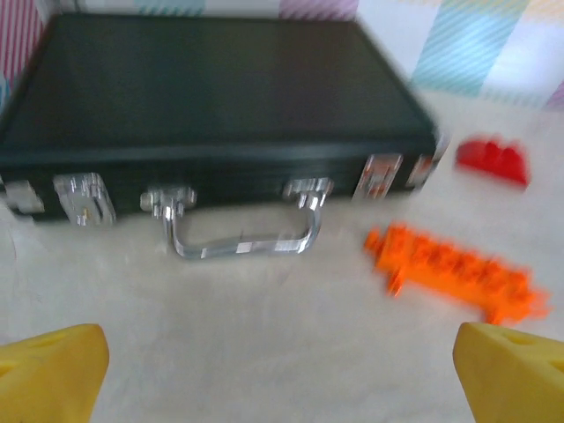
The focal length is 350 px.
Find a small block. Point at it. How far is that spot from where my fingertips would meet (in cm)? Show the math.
Where the fingertips would meet: at (279, 343), depth ≈ 9.3 cm
Small block: at (493, 160), depth ≈ 30.7 cm
Ahead = object depth - fingertip depth = 30.7 - 9.3 = 21.4 cm
Right of the fingertips ≈ 19.3 cm
Down from the fingertips ≈ -8.2 cm
Total distance = √(ahead² + right² + down²) = √(21.4² + 19.3² + (-8.2)²) = 30.0 cm
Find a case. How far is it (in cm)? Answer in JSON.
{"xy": [212, 98], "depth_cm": 23.5}
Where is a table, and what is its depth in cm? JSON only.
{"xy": [265, 345], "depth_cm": 20.2}
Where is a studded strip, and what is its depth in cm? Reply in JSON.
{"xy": [454, 274], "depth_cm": 22.4}
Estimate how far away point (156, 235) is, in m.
0.242
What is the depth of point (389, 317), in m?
0.220
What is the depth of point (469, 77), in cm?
41.4
